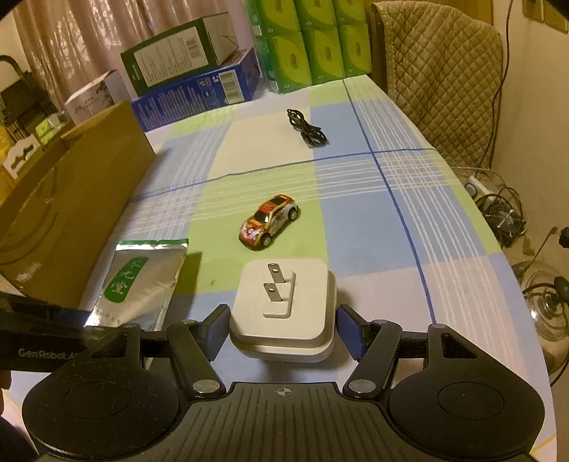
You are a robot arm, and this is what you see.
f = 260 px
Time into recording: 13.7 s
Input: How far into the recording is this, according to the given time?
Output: It is 13.7 seconds into the recording.
Input: Quick one: depth of the quilted chair at (x=445, y=71), in m? Format: JSON
Output: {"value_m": 0.505}
Input: What is the true 3D distance from the quilted chair at (x=445, y=71) to the pouch at (x=142, y=281), in m? Format: JSON
Output: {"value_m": 0.807}
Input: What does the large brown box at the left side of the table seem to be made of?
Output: It seems to be made of cardboard.
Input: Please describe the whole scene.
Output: A black gripper reaches over a table covered with a pastel checked cloth, with a white rounded-square object between its jaws. A small toy car, a small black object and a shiny pouch with a green label are also on the table. Boxes stand along the far and left sides, and there is a quilted brown chair cover behind.
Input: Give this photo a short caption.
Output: A robot gripper at a white object on a table with a pastel checked cloth.
